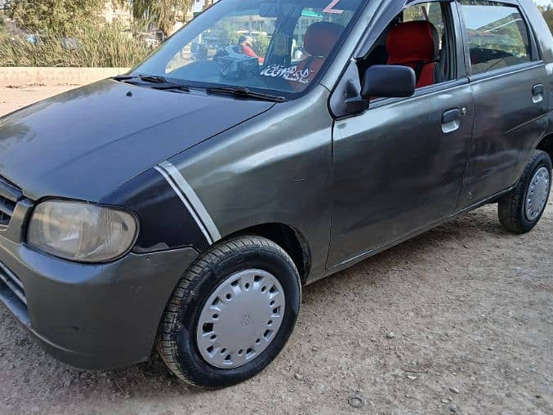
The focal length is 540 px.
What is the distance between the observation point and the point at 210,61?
3.08 metres

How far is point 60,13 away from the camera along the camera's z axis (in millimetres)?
19447

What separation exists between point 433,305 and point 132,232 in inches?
79.5

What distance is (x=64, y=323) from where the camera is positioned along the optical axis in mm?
1987

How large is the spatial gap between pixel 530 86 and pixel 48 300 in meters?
3.51

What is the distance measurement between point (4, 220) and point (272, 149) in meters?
1.14

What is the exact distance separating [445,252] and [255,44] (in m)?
2.14

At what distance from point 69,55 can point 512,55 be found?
14.1m

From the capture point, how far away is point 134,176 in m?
2.01

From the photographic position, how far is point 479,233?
449 centimetres

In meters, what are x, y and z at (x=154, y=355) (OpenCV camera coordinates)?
(-0.60, 0.73, 2.66)

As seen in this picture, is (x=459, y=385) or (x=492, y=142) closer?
(x=459, y=385)

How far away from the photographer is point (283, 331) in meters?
2.57

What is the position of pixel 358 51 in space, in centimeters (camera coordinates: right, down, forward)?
(41, -78, 271)

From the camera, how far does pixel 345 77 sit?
262 centimetres

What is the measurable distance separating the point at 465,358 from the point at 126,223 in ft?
5.98

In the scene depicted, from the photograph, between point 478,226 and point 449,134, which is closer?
point 449,134

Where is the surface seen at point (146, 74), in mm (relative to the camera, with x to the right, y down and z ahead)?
(-780, -797, 3214)

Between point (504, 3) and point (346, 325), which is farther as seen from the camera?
point (504, 3)

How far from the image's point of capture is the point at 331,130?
2547 millimetres

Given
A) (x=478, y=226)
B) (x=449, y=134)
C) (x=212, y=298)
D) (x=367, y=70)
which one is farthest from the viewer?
(x=478, y=226)

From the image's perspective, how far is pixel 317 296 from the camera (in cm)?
332

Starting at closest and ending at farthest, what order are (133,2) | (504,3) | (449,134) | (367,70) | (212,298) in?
(212,298), (367,70), (449,134), (504,3), (133,2)
